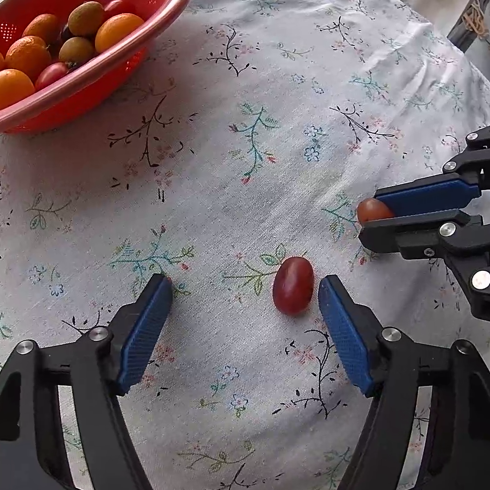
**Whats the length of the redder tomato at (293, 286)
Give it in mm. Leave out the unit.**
27

